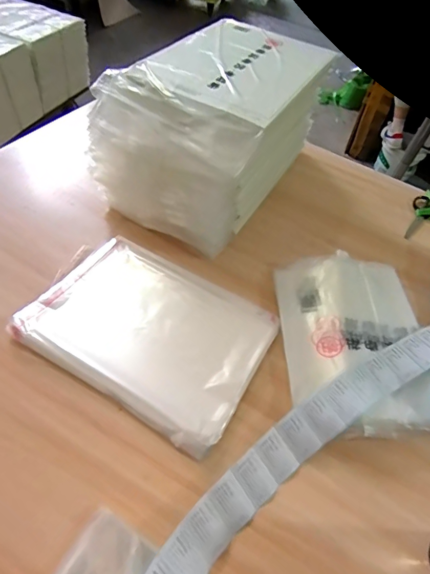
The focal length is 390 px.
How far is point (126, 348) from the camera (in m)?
0.622
